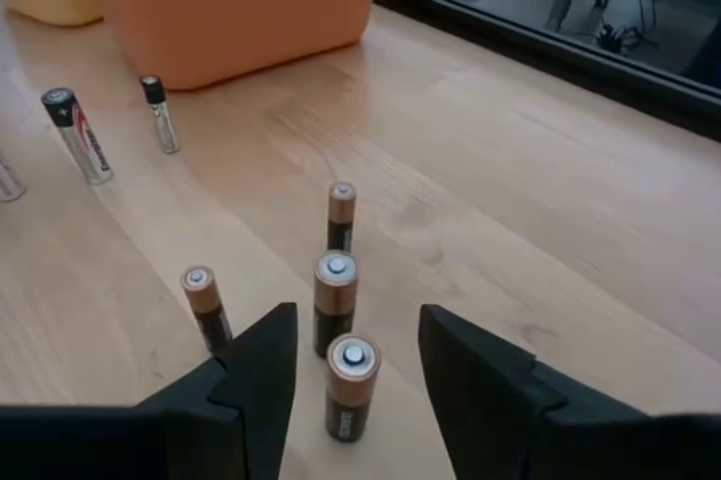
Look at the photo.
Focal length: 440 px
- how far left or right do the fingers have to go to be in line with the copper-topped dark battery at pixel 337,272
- 0.6 centimeters left
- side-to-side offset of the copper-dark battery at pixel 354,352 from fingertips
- 0.2 centimeters left
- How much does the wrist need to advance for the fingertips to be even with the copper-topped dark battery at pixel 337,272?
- 2.1 centimeters
